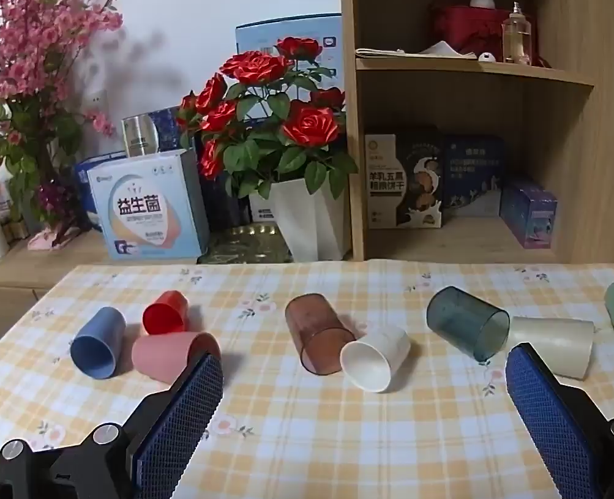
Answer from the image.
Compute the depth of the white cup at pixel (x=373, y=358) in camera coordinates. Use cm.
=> 41.7 centimeters
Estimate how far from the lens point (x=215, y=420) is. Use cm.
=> 39.2 centimeters
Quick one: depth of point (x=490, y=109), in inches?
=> 32.2 inches
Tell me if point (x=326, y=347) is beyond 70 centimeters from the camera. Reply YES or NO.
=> NO
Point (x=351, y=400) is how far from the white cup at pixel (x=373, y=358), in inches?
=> 2.2 inches
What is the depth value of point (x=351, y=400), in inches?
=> 15.8 inches
